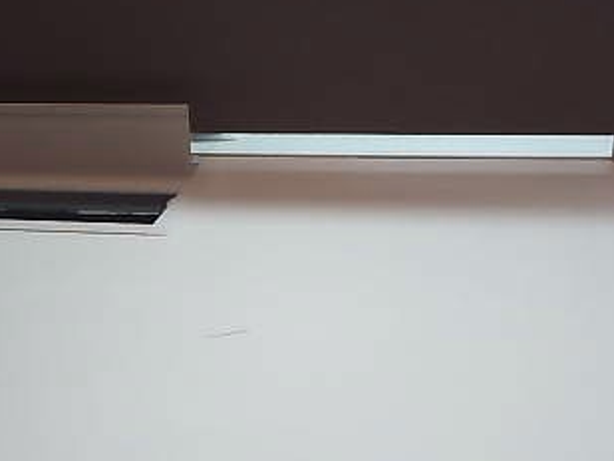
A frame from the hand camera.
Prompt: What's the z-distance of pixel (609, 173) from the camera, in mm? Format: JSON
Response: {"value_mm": 654}

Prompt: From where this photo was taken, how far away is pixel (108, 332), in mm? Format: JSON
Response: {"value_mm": 476}

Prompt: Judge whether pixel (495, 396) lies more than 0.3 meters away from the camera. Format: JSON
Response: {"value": true}

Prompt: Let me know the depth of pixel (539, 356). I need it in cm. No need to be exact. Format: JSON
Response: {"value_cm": 43}

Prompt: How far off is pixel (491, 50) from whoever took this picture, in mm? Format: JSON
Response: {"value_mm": 645}

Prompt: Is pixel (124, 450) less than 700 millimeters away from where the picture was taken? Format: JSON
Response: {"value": true}

